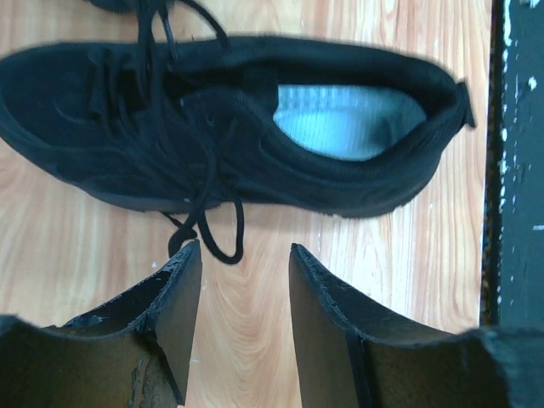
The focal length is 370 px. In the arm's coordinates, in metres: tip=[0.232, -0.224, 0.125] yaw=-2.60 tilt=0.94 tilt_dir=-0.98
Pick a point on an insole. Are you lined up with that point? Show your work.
Insole: at (346, 122)
Where the gripper would land if lowered vertically: (256, 239)
Offset right in the picture ≈ 0.054 m
Offset up in the picture ≈ 0.071 m
Picture right, in the arm's axes = (cos(yaw), sin(yaw)) = (cos(-2.60), sin(-2.60)) = (-0.857, -0.516)
Picture up, in the arm's axes = (-sin(yaw), cos(yaw)) = (0.516, -0.857)
Move = offset right * picture right + offset up * picture up = 0.054 * (-0.857, -0.516) + 0.071 * (0.516, -0.857) = (-0.010, -0.089) m
New position = tip + move = (0.232, -0.224) + (-0.010, -0.089) = (0.222, -0.313) m
Length of the move = sqrt((-0.010)^2 + (-0.089)^2) = 0.090 m
Lined up (within 0.02 m)? 0.090 >= 0.02, so no
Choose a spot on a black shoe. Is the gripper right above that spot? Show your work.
Black shoe: at (306, 123)
Where the gripper would land if lowered vertically: (256, 239)
Offset right in the picture ≈ 0.032 m
Offset up in the picture ≈ 0.072 m
Picture right, in the arm's axes = (cos(yaw), sin(yaw)) = (cos(-2.60), sin(-2.60)) = (-0.857, -0.516)
Picture up, in the arm's axes = (-sin(yaw), cos(yaw)) = (0.516, -0.857)
Move = offset right * picture right + offset up * picture up = 0.032 * (-0.857, -0.516) + 0.072 * (0.516, -0.857) = (0.010, -0.078) m
New position = tip + move = (0.232, -0.224) + (0.010, -0.078) = (0.242, -0.302) m
Length of the move = sqrt(0.010^2 + (-0.078)^2) = 0.079 m
Lined up (within 0.02 m)? 0.079 >= 0.02, so no
